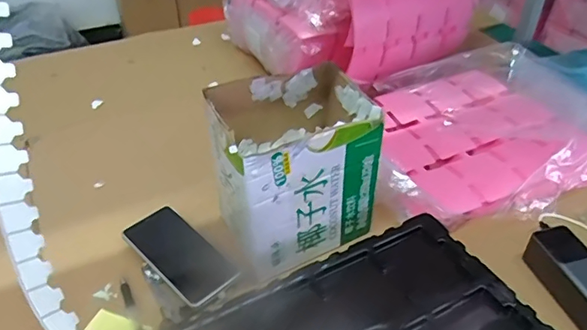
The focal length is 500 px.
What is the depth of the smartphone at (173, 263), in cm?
65.6
